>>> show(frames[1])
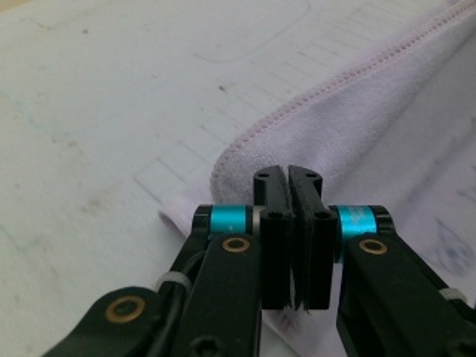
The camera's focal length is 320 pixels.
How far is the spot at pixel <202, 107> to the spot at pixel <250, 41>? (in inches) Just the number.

4

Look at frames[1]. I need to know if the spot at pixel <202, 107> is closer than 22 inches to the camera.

Yes

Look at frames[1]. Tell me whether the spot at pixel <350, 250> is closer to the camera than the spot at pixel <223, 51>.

Yes

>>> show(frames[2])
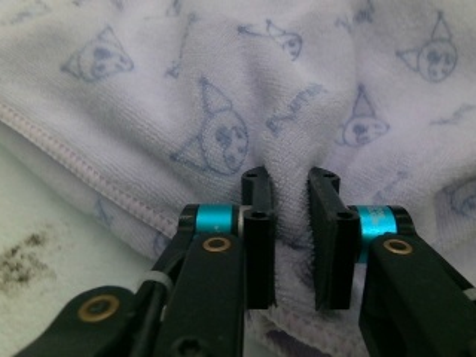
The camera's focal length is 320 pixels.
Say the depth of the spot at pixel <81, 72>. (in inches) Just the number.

5

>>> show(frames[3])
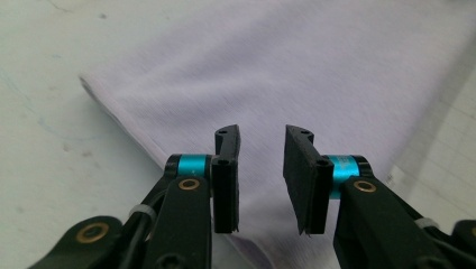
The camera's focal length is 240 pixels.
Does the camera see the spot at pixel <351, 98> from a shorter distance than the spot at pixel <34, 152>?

No

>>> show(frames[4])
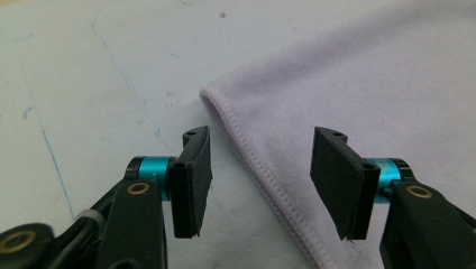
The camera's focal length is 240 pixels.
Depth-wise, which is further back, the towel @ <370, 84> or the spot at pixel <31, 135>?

towel @ <370, 84>

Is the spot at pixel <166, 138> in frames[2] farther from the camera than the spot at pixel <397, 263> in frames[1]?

Yes

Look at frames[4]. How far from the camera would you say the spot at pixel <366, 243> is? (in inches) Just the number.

5

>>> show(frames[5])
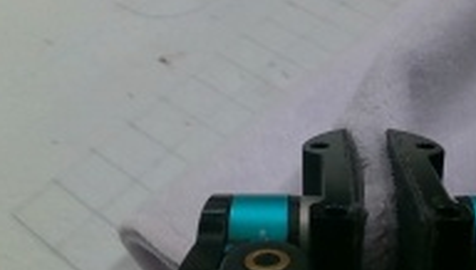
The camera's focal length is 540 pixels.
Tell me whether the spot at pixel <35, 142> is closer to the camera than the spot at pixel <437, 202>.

No

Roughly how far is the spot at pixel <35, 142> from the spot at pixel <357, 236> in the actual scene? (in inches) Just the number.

7

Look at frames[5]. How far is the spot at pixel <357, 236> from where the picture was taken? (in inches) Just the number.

3

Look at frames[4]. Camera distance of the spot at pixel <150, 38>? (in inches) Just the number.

7

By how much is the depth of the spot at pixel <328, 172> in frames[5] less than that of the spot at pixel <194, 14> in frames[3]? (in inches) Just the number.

5

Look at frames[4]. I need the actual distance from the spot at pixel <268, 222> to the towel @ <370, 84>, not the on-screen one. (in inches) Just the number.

5

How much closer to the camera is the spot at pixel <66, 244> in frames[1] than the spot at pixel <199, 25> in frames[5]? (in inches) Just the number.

4

